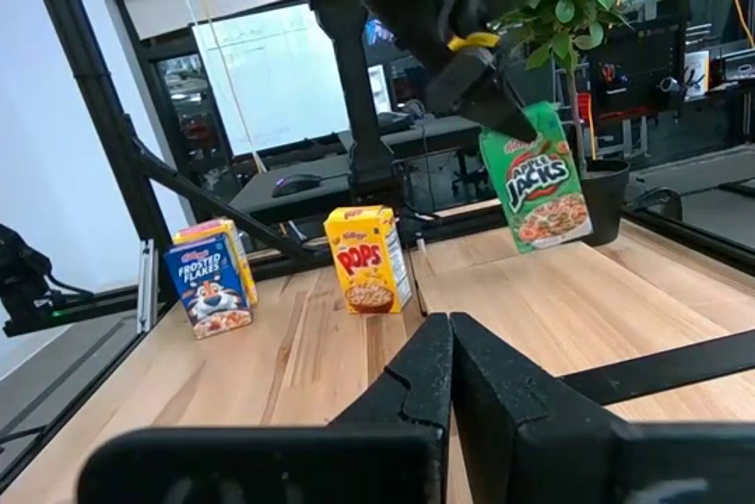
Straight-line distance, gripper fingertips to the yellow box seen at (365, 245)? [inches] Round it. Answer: Around 17 in
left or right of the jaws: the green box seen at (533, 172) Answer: Right
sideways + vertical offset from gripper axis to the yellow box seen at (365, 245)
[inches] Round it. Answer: Left 3 in, down 5 in
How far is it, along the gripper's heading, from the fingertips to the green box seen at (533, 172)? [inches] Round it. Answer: Around 14 in
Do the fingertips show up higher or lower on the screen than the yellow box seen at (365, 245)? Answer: Lower
